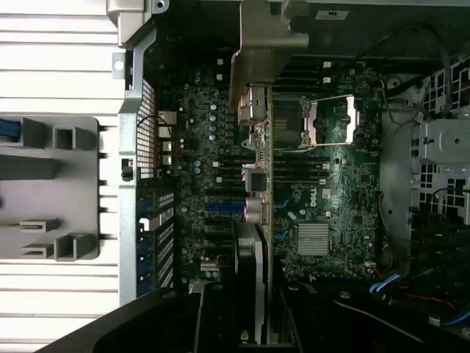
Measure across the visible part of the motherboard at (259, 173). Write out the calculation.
Real size: about 30.4 cm
Edges: (160, 174), (378, 172)
Size in pixels = sqrt((378 - 160)^2 + (174 - 172)^2) = 218 px
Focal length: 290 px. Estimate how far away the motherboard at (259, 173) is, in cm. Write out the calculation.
Distance from the camera = focal length * real size / size in pixels = 290 * 30.4 / 218 = 40.4 cm
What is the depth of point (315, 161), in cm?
40.3
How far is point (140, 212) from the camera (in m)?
0.289
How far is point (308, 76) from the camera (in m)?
0.397
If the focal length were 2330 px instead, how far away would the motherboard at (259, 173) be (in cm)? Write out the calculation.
Distance from the camera = focal length * real size / size in pixels = 2330 * 30.4 / 218 = 324.9 cm
